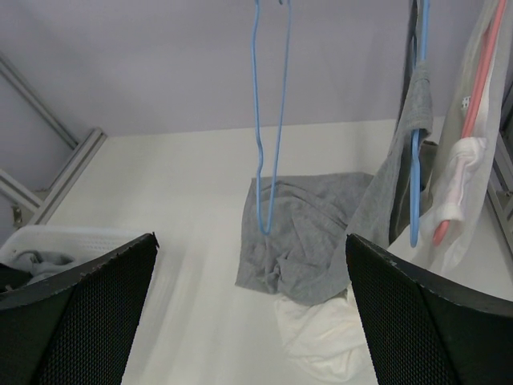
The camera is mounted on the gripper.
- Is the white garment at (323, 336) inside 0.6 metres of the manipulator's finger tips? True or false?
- true
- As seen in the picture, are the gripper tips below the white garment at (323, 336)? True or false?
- false
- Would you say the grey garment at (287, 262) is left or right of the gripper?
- right
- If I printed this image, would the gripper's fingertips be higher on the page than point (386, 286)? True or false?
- true
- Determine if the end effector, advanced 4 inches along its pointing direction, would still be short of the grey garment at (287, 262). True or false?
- true
